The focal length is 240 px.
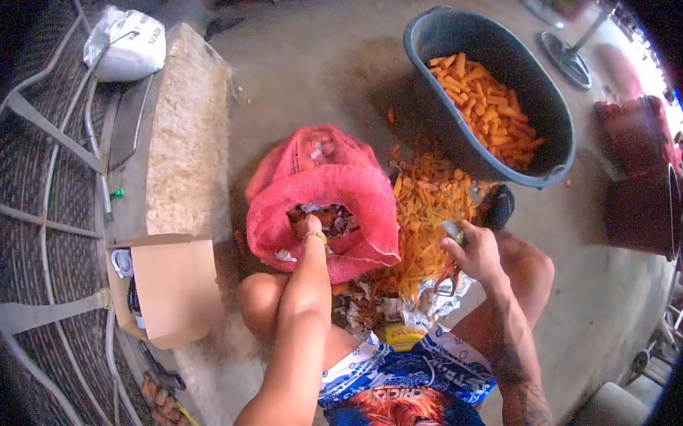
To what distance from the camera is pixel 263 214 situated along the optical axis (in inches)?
25.95

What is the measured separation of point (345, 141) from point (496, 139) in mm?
553

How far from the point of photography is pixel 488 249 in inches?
13.49

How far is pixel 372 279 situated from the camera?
2.574ft

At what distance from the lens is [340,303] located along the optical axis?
0.83 m

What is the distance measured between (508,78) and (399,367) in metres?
1.11

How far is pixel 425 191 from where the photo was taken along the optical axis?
0.76 meters

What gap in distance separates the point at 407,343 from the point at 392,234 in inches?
12.26

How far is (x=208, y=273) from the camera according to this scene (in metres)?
0.60

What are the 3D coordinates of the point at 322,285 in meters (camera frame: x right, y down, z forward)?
(-0.037, 0.139, 0.439)

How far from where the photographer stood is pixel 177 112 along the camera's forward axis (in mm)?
693

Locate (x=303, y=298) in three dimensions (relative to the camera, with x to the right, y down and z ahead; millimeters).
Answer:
(-66, 145, 378)

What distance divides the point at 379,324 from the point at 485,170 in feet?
2.32

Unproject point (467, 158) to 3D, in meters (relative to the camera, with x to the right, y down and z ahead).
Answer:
(0.474, -0.212, 0.784)

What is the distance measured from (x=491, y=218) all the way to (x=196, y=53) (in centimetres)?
152.8

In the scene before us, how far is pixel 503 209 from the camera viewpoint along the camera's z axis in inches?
28.98

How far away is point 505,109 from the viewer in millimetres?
681

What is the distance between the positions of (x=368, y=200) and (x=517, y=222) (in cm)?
75.1
